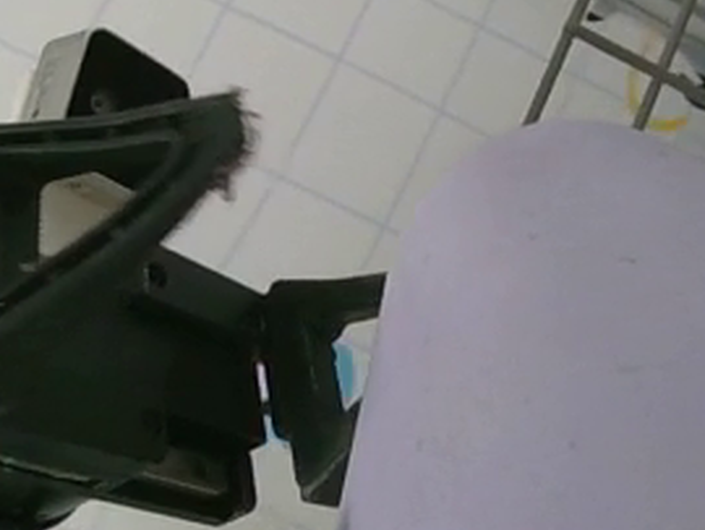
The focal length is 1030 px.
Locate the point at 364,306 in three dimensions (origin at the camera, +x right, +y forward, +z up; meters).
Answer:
(0.003, 0.293, -0.012)

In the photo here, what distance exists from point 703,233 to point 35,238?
160mm

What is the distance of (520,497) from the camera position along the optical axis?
6.7 cm

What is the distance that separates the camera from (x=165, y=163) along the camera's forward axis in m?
0.20

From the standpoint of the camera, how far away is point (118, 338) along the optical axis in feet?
0.83

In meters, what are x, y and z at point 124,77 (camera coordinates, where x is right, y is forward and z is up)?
(-0.067, 0.294, 0.055)

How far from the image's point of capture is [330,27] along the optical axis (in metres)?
0.72

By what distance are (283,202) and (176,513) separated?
0.46m

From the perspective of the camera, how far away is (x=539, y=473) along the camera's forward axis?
0.07 meters

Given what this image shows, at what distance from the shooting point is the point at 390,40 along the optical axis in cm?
73.2

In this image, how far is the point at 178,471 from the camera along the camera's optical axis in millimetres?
266

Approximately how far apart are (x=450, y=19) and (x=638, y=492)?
70.8cm

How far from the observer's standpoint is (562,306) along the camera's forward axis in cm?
9.0

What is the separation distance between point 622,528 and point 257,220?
26.31 inches

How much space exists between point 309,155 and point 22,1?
0.23 m

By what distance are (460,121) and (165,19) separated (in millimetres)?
223

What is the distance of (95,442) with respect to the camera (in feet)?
0.75

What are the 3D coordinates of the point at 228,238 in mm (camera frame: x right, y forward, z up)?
(-88, 717, 19)
